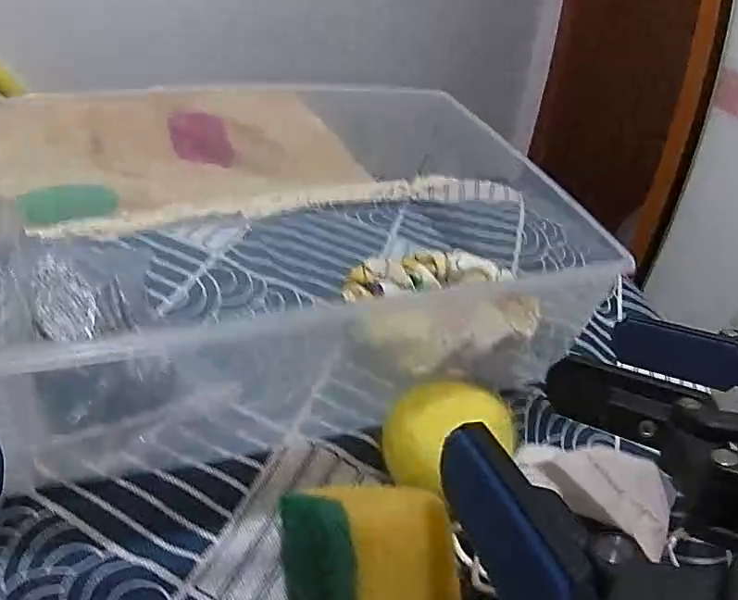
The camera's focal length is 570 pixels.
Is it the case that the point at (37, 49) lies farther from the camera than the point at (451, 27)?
no
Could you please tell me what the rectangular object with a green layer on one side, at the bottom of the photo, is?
It is a kitchen sponge with a yellow body and a green side.
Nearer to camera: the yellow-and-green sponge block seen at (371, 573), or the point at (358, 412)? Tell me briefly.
The yellow-and-green sponge block seen at (371, 573), it seems.
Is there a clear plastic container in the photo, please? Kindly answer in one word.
Yes
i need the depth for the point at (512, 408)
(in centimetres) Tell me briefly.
Roughly 24.5cm.
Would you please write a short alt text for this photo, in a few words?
Robot gripper beside a clear plastic bin
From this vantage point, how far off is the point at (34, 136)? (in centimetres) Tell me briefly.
Close to 21.9cm.
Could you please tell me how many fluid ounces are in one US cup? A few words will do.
Eight fluid ounces
